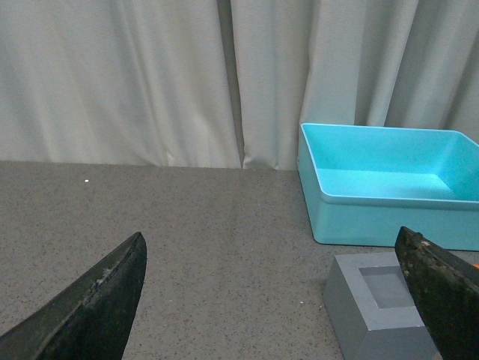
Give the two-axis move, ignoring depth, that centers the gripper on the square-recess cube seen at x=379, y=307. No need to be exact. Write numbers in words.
Right fourteen centimetres, down twenty centimetres.

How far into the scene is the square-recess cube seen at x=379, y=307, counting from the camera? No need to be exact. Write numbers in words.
Thirty-one centimetres.

